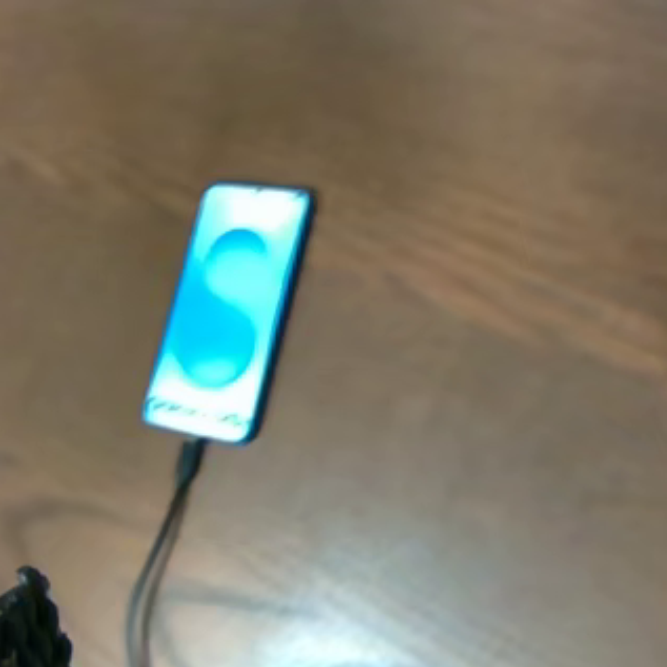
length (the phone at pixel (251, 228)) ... 158 millimetres
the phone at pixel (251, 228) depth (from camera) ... 422 millimetres
